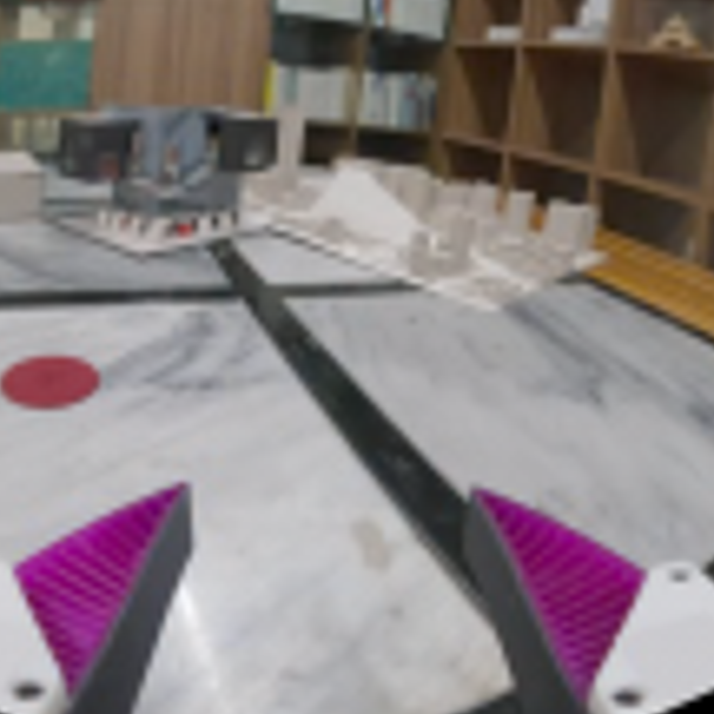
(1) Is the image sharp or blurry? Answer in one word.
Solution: Blurry
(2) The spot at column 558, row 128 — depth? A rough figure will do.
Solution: Around 2.4 metres.
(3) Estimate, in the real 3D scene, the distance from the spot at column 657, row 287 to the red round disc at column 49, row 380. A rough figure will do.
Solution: ~1.3 metres
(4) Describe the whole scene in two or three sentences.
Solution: A gripper with two purple and dark grey fingers is held over a pale marbled surface crossed by dark stripes, with a flat red disc on the left. Further back are white and grey items that look like architectural models. Wooden shelves, some holding books, line the background.
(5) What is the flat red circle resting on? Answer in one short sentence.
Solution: It is on the pale marbled surface.
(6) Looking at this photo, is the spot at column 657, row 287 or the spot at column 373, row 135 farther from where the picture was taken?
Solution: Probably the spot at column 373, row 135.
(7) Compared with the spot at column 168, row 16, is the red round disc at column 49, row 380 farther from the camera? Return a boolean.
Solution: false
